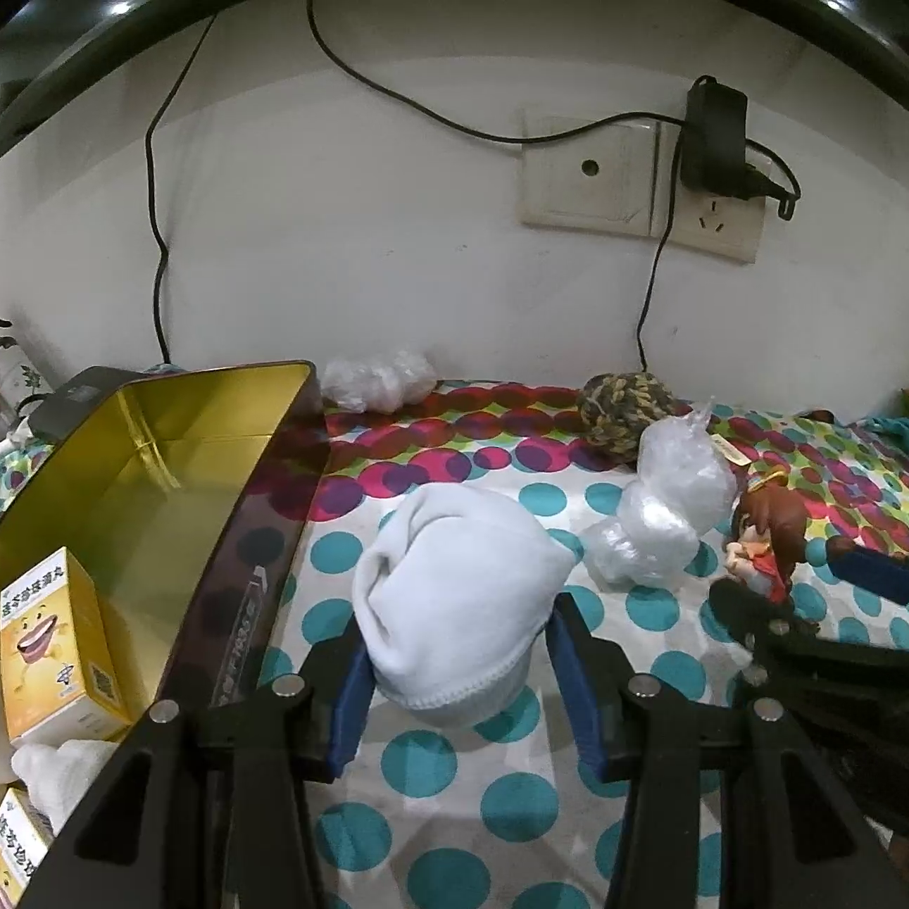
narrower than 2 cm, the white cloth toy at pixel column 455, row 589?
No
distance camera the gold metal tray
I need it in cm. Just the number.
22.1
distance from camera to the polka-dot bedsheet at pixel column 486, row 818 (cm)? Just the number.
10.7
